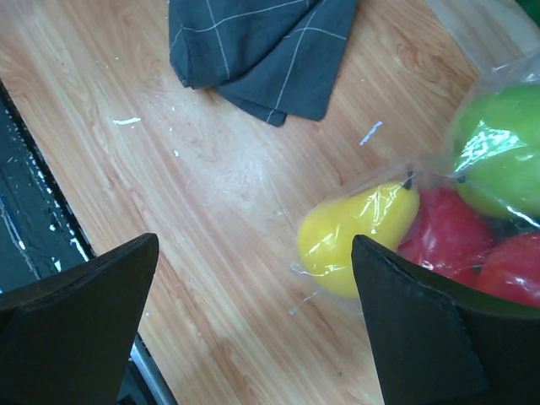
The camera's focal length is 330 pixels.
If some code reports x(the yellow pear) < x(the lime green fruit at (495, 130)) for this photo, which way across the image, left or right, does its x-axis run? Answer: Right.
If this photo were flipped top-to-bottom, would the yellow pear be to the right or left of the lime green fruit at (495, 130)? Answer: Left.
